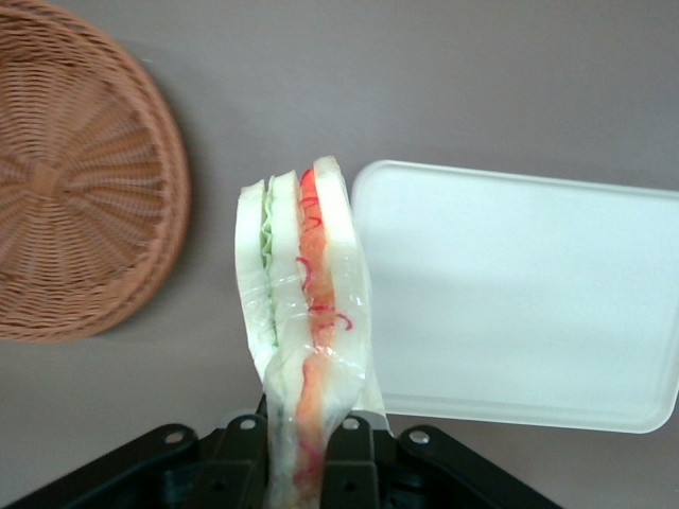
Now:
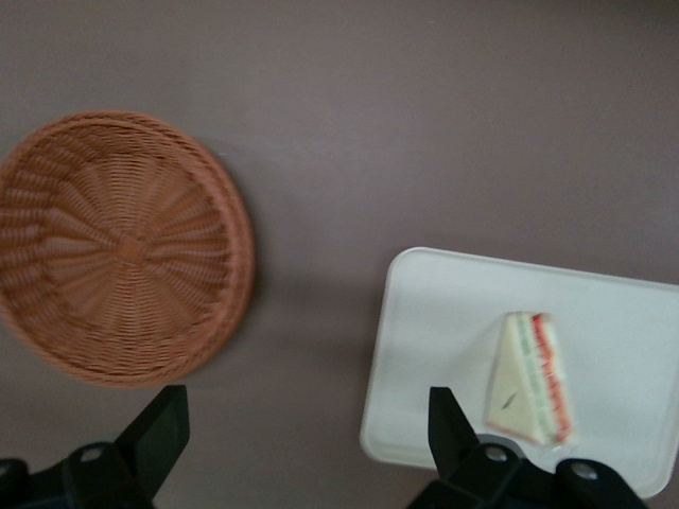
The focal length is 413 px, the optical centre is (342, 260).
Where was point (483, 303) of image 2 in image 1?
[464, 225]
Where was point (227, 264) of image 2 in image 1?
[163, 193]
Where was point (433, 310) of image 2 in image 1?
[408, 235]
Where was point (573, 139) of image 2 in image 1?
[563, 22]
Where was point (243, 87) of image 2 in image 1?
out of view
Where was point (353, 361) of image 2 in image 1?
hidden
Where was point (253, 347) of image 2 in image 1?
[202, 290]
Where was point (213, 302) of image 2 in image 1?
[151, 239]
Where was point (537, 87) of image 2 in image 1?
out of view
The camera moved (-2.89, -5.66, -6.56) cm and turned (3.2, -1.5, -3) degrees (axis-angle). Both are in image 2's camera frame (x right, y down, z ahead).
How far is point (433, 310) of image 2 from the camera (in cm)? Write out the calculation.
In image 1: (408, 235)
Lens distortion: small
Corrected for the turn = (408, 235) rotated by (-3.2, 1.5, 3) degrees = (420, 262)
Parallax in y = 262 - 310 = -48 px
Pixels from centre = 262 - 260 = 2 px
Depth = (focal length · move down - pixels from centre · move ahead) / parallax = (413 · (-5.66) - 2 · (-6.56)) / (-48) = (-2337.58 - (-13.12)) / (-48) = -2324.46 / (-48) = 48.4 cm
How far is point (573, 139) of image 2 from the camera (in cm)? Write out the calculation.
In image 1: (563, 22)
Lens distortion: small
Corrected for the turn = (563, 22) rotated by (-3.2, 1.5, 3) degrees = (582, 60)
Parallax in y = 60 - 139 = -79 px
Pixels from centre = 60 - 260 = -200 px
Depth = (focal length · move down - pixels from centre · move ahead) / parallax = (413 · (-5.66) - (-200) · (-6.56)) / (-79) = (-2337.58 - 1312) / (-79) = -3649.58 / (-79) = 46.2 cm
